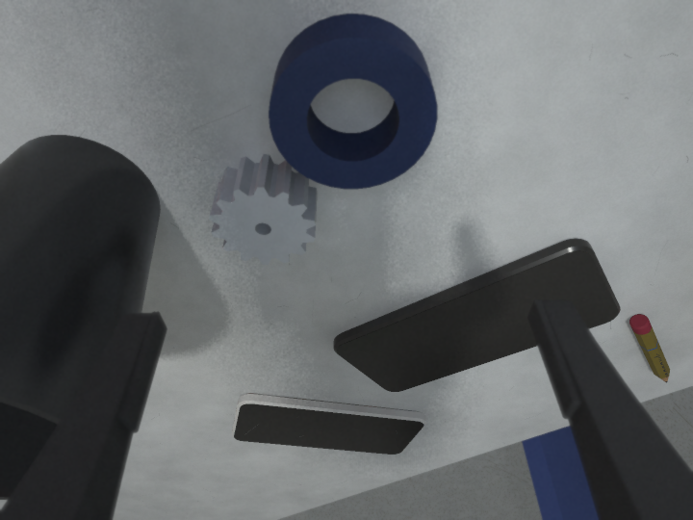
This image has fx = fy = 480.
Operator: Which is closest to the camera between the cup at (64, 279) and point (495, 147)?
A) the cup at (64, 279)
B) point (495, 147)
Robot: A)
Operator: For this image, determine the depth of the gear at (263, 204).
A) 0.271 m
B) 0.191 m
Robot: B)
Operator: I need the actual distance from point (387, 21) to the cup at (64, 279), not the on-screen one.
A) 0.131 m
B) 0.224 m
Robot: A)
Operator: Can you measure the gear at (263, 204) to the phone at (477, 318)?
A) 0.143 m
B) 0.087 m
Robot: A)
